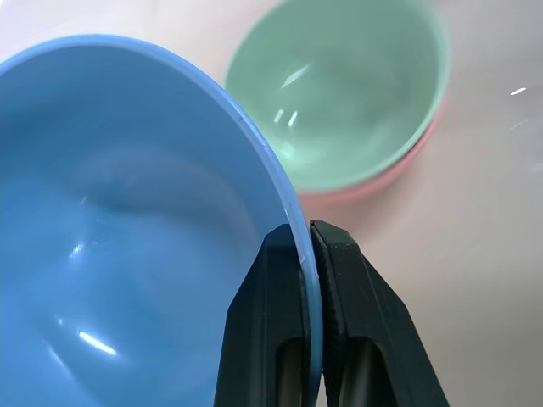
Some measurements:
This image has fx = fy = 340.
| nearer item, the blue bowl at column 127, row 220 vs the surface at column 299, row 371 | the surface at column 299, row 371 |
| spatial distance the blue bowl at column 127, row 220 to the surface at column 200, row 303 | 0.048 m |
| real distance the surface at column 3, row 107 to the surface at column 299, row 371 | 0.116 m |
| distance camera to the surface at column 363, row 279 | 0.066 m |
